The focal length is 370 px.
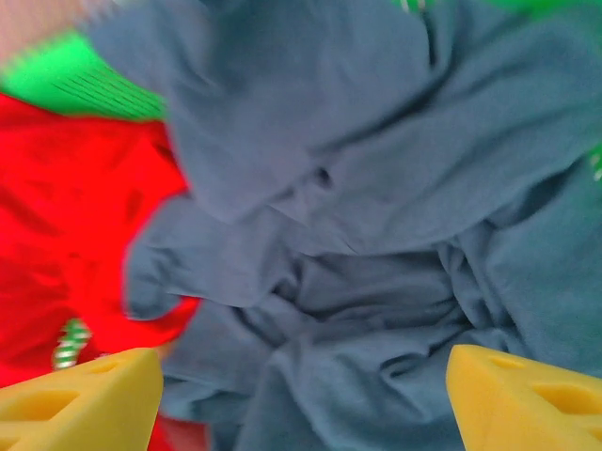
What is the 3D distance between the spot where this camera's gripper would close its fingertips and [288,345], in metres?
0.097

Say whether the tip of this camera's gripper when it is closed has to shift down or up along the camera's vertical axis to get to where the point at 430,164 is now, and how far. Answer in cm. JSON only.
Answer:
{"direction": "up", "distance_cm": 6.0}

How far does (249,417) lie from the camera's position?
177mm

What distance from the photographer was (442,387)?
0.153m

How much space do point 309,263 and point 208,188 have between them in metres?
0.068

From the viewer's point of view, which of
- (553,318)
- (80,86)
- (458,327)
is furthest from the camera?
(80,86)

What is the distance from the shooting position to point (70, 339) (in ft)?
0.822

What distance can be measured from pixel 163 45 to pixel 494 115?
5.71 inches

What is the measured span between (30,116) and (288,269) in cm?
18.4

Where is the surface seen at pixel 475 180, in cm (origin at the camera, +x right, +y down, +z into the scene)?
(7.1, -1.8, 14.6)

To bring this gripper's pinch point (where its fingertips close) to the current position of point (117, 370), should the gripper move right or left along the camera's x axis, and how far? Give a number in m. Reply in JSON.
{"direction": "left", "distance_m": 0.039}

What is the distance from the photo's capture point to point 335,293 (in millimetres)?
197

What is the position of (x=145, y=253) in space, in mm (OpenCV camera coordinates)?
(-97, 17, 235)

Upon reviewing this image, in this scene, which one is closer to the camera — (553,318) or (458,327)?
(553,318)

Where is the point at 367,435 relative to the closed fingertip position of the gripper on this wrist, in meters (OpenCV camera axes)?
(0.029, 0.055, 0.065)

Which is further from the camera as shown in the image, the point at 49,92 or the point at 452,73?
the point at 49,92

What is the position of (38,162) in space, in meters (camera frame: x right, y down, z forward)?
(-0.161, -0.040, 0.228)

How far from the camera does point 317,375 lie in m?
0.167

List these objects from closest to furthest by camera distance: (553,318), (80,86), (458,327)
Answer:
(553,318) → (458,327) → (80,86)

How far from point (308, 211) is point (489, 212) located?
0.075 metres

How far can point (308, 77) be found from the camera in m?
0.164

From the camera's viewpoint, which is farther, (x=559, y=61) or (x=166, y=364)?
(x=166, y=364)

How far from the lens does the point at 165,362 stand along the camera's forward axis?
8.76 inches

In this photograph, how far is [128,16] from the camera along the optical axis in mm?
171

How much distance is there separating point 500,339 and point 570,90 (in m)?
0.101

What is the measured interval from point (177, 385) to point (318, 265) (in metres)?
0.105

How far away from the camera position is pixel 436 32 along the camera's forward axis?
15.8 centimetres
